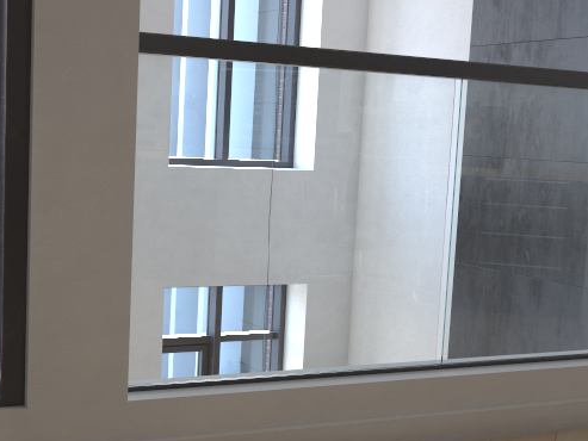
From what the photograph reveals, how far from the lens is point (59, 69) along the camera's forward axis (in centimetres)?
241

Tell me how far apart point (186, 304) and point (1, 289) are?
1.66 ft

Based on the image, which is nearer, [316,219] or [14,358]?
[14,358]

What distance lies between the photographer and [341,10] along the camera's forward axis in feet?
28.9

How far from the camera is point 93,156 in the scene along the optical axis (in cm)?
247

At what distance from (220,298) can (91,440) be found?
51 centimetres

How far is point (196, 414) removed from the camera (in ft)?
8.75

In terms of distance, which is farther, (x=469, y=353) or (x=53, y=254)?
(x=469, y=353)

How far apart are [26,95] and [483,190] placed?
1413 mm

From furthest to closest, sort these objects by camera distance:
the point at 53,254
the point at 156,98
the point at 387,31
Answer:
the point at 387,31, the point at 156,98, the point at 53,254

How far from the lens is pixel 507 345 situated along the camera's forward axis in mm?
3282

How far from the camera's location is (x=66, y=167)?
96.1 inches

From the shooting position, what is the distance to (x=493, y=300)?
10.6ft

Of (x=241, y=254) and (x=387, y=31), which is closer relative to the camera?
(x=241, y=254)

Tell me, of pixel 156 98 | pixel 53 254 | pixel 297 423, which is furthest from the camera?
pixel 297 423

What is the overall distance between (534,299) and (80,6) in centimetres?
169

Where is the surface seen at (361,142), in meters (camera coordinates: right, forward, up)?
(0.19, 2.95, 0.21)

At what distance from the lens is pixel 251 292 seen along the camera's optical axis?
9.25 feet

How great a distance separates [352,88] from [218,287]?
66 centimetres

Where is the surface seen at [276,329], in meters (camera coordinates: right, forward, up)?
(-0.05, 2.87, -0.30)

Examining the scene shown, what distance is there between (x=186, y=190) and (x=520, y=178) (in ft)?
3.60

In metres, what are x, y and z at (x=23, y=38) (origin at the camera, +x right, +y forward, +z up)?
(-0.62, 2.40, 0.41)

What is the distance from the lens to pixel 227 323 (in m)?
2.79
